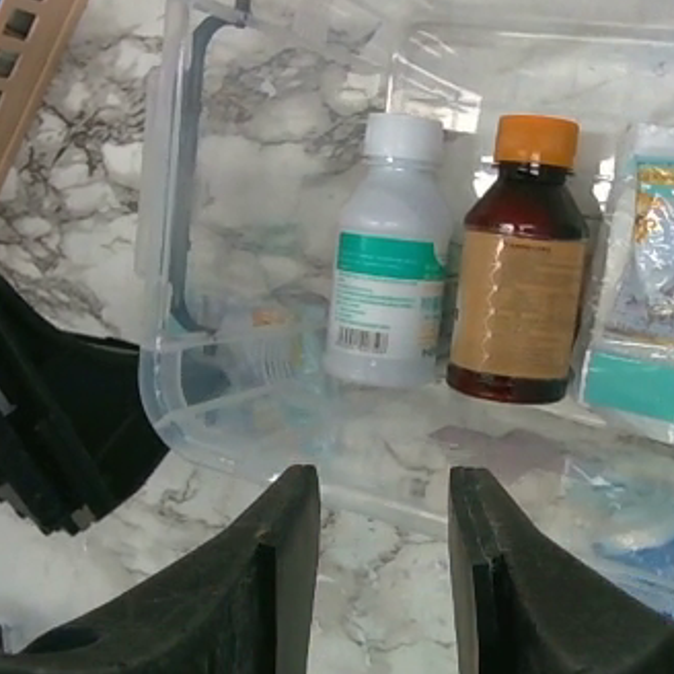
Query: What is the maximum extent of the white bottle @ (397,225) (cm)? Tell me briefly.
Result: 9.8 cm end to end.
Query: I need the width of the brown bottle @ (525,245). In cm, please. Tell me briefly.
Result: Somewhere near 4.2 cm.
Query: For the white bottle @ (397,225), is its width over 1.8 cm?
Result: yes
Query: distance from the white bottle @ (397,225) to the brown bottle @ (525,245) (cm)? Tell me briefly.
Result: Around 4.8 cm.
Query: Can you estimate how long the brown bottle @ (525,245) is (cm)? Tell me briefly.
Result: Looks like 9.8 cm.
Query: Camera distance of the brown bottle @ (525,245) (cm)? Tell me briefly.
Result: Maybe 27.4 cm.
